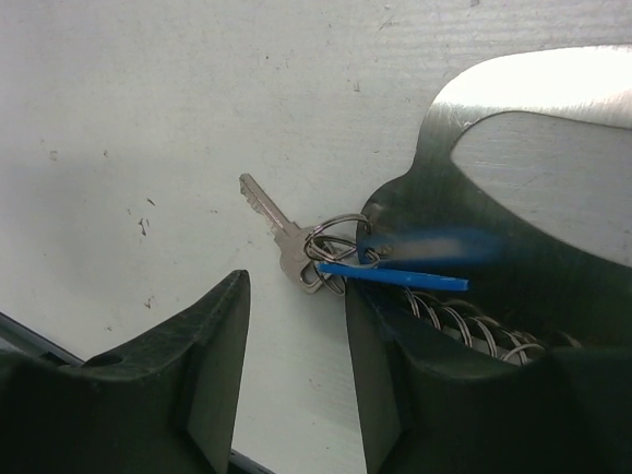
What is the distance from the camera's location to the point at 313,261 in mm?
159

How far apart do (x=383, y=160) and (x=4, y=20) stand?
247 mm

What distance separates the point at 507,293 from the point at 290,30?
10.8 centimetres

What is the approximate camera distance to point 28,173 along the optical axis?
0.266 metres

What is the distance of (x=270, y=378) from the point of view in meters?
0.190

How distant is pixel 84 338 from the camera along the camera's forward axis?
278 mm

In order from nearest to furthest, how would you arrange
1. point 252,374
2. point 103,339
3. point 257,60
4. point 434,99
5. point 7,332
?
point 434,99 < point 257,60 < point 252,374 < point 103,339 < point 7,332

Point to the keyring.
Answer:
(336, 223)

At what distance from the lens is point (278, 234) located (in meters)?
0.166

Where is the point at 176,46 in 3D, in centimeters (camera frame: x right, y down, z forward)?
(-5.7, -7.8, 17.2)

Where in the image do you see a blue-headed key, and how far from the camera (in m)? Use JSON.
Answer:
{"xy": [396, 276], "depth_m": 0.128}

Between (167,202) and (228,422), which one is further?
(167,202)

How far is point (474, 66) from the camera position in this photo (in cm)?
11.5

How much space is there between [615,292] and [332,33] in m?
0.108

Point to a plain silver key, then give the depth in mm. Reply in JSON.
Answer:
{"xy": [296, 253], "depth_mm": 164}

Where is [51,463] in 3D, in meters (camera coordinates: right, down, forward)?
(-0.023, 0.020, 0.037)

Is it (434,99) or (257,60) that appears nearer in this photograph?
(434,99)

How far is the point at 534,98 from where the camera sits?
109 mm

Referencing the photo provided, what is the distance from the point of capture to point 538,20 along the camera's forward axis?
0.105m

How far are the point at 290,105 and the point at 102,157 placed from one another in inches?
4.87
